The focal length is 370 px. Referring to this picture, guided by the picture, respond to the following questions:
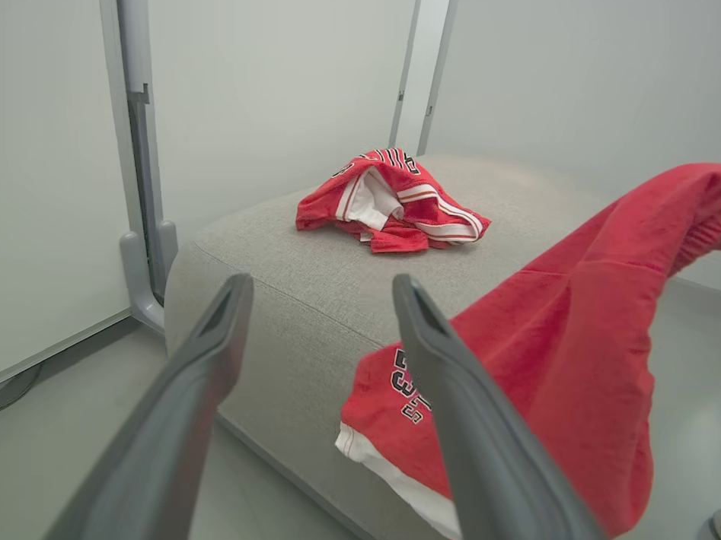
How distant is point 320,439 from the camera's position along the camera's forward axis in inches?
15.31

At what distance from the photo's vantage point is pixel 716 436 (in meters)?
0.763

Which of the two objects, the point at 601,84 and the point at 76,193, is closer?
the point at 76,193

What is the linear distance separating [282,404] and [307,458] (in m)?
0.069

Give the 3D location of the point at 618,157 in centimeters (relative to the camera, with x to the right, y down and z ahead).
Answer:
(76.2, -33.4, 111.2)

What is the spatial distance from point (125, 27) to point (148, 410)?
27.39 inches

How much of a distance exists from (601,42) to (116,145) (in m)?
1.244

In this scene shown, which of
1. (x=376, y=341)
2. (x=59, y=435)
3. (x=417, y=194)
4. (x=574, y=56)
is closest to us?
(x=376, y=341)

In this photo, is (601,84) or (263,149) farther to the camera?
(601,84)

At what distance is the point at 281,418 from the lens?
0.418 metres

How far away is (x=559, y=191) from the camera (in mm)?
814

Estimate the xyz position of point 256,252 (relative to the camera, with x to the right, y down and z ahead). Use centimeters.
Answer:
(-12.6, -2.1, 44.3)

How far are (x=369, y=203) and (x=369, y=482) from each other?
30.3cm

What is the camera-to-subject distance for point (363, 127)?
1256mm

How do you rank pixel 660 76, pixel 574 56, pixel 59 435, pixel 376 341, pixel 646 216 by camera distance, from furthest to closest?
pixel 574 56 > pixel 660 76 > pixel 59 435 > pixel 376 341 > pixel 646 216

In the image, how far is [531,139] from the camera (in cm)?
123.1

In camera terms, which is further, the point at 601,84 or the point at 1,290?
the point at 601,84

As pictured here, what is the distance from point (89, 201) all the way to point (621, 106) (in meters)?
1.330

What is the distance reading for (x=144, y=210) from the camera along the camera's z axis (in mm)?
682

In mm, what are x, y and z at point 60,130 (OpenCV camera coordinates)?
(-439, -205, 498)

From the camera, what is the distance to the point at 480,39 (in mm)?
1203

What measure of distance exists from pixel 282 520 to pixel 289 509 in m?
0.017

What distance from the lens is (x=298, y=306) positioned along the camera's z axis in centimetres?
38.5
